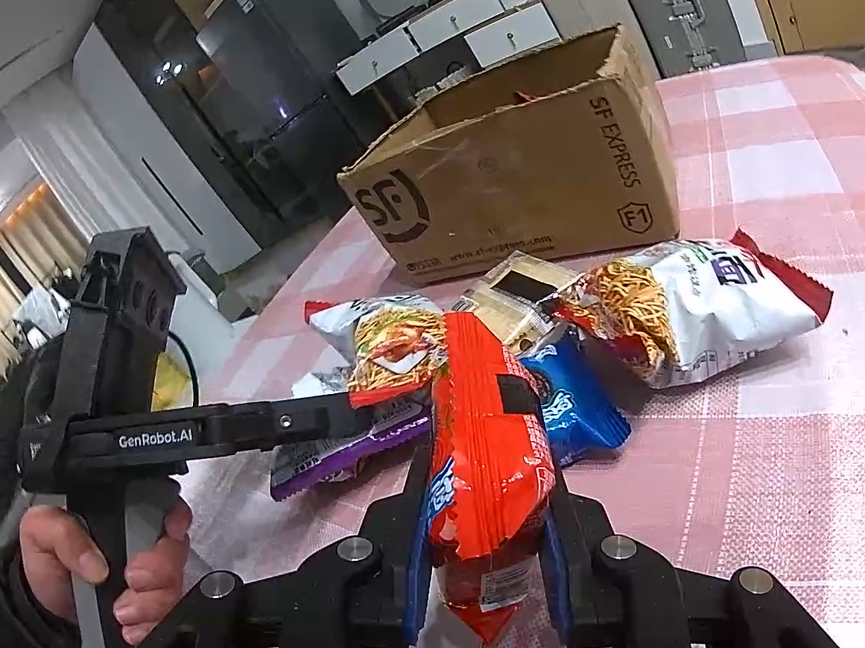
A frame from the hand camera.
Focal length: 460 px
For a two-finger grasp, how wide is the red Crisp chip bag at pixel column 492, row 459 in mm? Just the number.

25

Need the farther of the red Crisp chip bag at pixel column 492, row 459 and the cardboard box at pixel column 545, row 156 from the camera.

cardboard box

